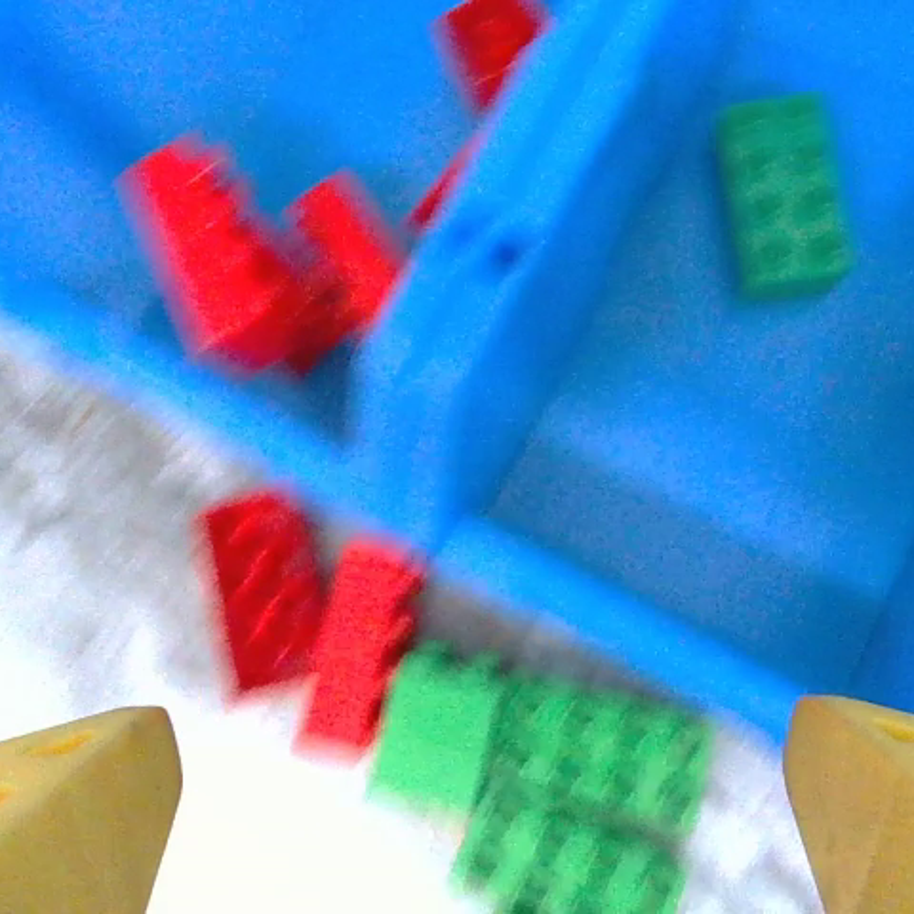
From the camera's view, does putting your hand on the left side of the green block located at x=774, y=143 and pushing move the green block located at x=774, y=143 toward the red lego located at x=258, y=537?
No
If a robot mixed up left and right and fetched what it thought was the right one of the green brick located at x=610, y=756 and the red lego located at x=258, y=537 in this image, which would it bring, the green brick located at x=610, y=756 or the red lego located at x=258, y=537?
The red lego
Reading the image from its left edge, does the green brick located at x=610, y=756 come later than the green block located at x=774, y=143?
No
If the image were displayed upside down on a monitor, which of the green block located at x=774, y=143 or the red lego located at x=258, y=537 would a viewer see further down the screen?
The green block
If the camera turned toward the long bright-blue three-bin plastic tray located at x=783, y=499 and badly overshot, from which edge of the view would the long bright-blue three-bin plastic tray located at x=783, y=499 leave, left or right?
Left
